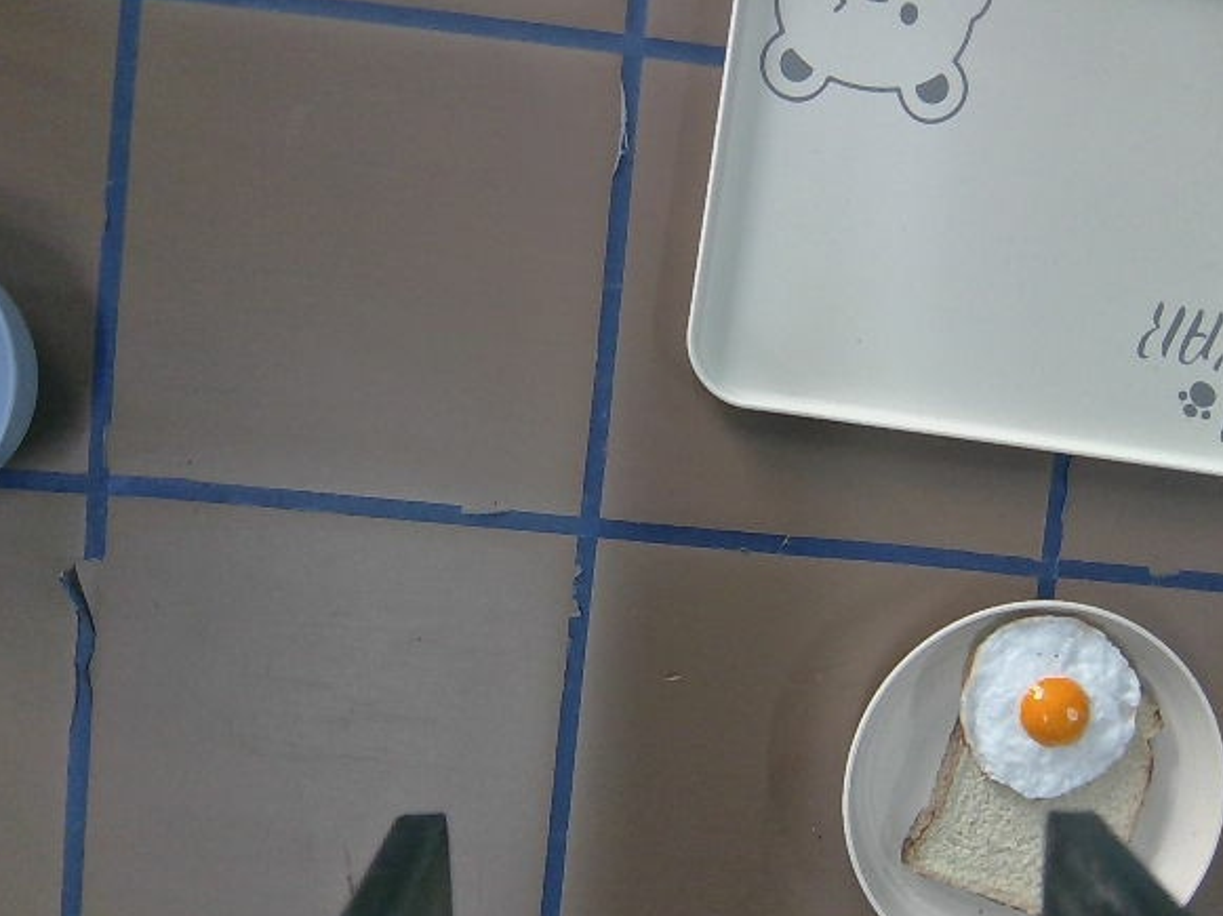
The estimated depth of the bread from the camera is 49.7 cm.
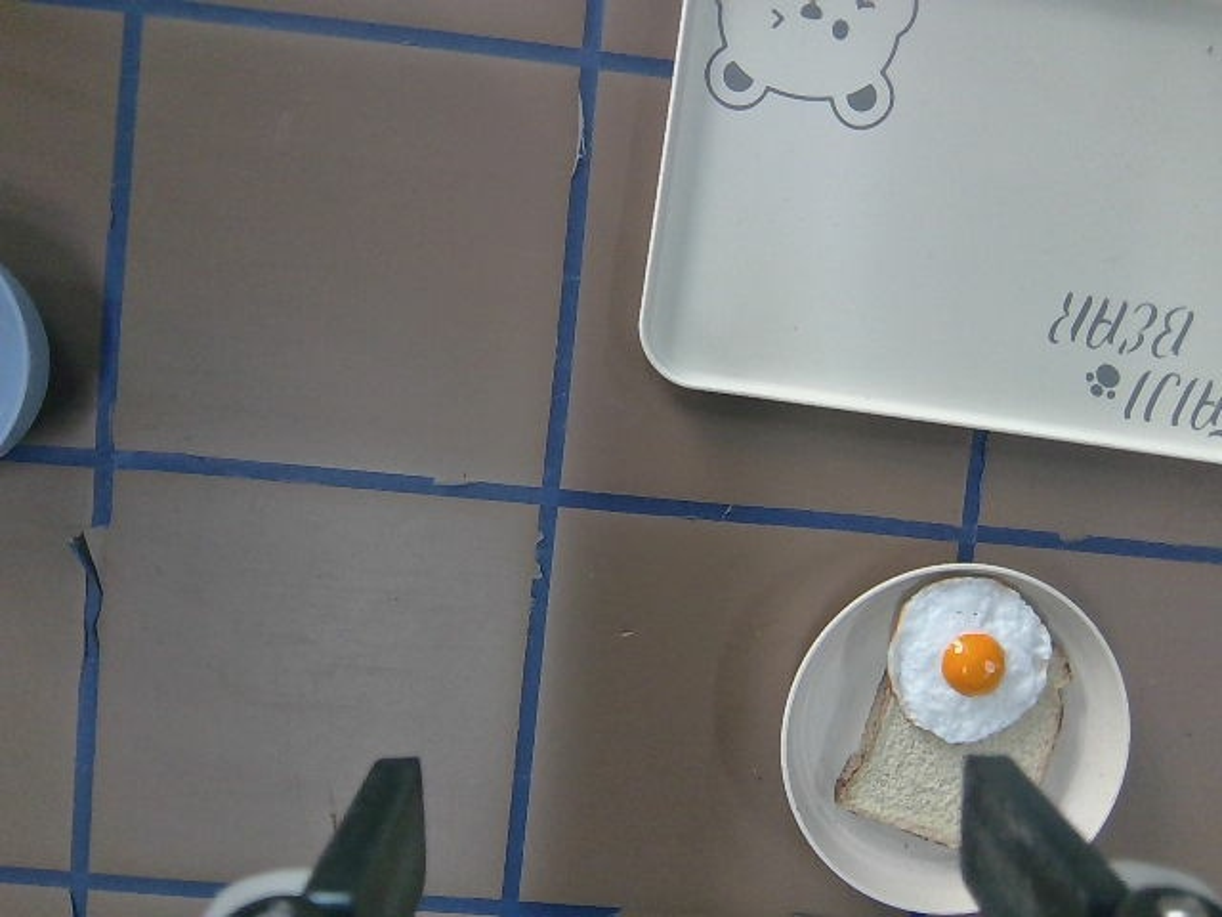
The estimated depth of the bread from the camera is 49.6 cm.
